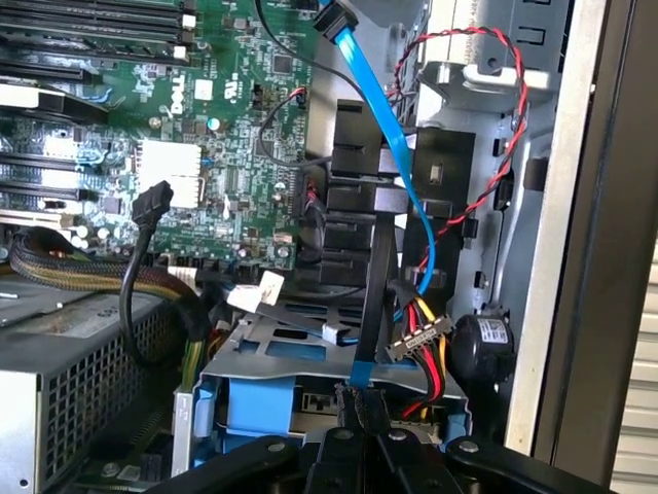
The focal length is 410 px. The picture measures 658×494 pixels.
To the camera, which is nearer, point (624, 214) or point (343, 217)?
point (624, 214)

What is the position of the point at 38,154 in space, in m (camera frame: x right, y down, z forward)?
(-0.207, -0.069, 0.285)

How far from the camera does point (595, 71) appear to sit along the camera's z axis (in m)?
0.14

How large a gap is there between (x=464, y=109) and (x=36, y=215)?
289mm

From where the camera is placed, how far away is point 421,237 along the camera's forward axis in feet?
0.69

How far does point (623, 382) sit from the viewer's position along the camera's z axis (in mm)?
151

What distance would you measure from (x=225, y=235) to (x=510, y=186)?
191 millimetres

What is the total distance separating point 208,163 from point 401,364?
0.630 feet

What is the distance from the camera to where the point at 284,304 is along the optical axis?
24.2 cm

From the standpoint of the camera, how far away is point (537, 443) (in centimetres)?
15.2

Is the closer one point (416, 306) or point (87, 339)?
point (416, 306)

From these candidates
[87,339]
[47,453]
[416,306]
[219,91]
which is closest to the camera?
[416,306]

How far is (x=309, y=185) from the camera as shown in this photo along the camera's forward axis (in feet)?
0.95

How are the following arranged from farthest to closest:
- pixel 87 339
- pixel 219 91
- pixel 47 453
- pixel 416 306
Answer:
pixel 219 91
pixel 87 339
pixel 47 453
pixel 416 306

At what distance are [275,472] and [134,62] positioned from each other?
0.29 metres

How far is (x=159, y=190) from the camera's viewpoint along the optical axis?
22.5 cm

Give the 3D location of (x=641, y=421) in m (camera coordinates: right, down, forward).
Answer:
(0.261, 0.142, 0.334)

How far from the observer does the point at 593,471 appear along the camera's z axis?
0.15 m

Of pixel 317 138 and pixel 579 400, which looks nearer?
pixel 579 400

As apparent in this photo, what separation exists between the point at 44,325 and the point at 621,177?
0.863ft

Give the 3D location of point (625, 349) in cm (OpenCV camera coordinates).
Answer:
(11.1, 3.6, 14.9)

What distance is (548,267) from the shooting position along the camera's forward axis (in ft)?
0.48

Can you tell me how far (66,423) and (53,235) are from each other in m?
0.12
